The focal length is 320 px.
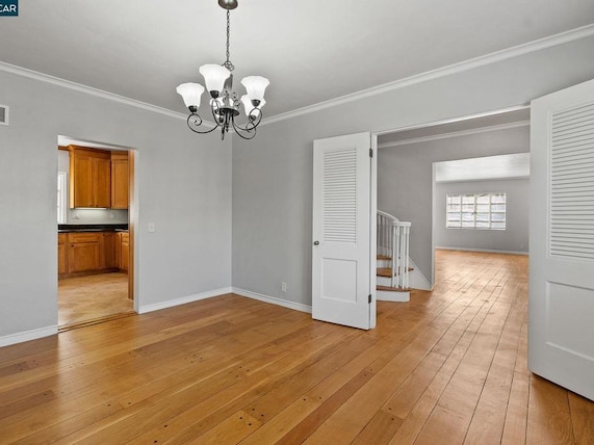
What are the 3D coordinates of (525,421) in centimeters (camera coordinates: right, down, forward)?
(145, 126, 205)

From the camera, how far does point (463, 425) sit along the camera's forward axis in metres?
2.00

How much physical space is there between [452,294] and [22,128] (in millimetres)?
6198

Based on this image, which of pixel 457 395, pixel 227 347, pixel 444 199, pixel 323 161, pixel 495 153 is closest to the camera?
pixel 457 395

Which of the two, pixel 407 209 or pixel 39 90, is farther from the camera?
pixel 407 209

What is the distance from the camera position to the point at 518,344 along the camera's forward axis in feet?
10.8

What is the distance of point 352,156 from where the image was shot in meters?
3.67

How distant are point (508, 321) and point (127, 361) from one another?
4296mm

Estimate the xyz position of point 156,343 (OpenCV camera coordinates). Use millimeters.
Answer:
(-1423, 1224, 3139)

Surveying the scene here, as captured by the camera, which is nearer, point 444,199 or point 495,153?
point 495,153

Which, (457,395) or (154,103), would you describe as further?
(154,103)

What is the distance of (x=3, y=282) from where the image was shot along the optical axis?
298cm

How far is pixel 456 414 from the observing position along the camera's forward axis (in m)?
2.12

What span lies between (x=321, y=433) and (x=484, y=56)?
10.8 feet

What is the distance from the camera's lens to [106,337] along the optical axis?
327 cm

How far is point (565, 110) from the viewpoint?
2.43 meters

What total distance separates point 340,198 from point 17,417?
3295 millimetres

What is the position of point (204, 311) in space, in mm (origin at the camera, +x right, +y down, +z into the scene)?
(-1249, 1194, 4196)

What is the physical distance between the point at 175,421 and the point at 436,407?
1728 mm

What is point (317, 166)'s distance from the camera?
393cm

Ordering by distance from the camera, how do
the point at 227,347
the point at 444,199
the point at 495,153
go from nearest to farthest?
the point at 227,347 < the point at 495,153 < the point at 444,199

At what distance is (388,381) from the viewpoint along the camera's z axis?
252cm

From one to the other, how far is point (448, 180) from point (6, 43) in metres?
12.3
